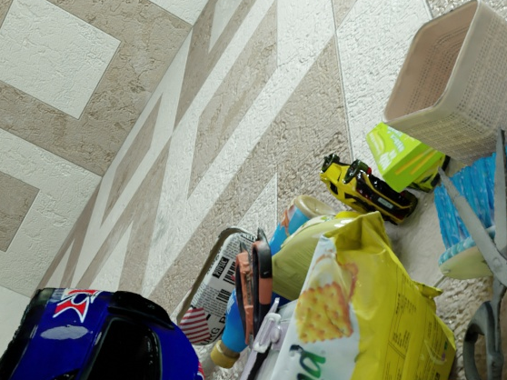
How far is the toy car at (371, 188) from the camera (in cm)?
80.9
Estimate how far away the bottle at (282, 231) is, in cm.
91.9
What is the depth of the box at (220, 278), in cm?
107.1
